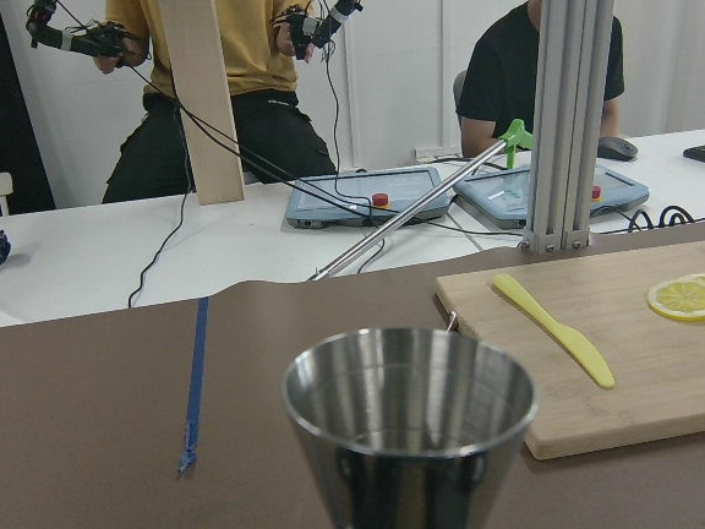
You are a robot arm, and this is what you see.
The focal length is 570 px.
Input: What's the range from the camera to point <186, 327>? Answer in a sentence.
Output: Point <186, 327> has a depth from the camera of 55.9 cm.
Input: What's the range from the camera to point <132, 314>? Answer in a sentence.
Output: Point <132, 314> has a depth from the camera of 59.1 cm.
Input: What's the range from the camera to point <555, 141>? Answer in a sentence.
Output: Point <555, 141> has a depth from the camera of 58.2 cm.
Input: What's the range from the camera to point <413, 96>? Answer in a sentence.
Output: Point <413, 96> has a depth from the camera of 251.2 cm.
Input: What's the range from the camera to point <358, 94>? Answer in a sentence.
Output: Point <358, 94> has a depth from the camera of 245.3 cm.
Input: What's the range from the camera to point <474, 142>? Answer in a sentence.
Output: Point <474, 142> has a depth from the camera of 168.8 cm.
